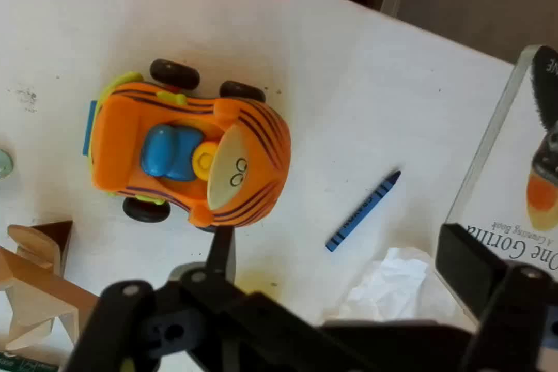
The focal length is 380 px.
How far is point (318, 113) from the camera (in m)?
0.271
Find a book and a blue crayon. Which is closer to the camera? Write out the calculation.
Book: at (507, 170), depth ~ 33.3 cm
Blue crayon: at (363, 211), depth ~ 30.1 cm
Compare the depths: 30.1 < 33.3
Closer: blue crayon
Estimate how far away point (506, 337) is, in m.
0.082
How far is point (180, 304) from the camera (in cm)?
11.2
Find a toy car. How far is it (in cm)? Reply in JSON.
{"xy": [265, 146], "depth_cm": 20.9}
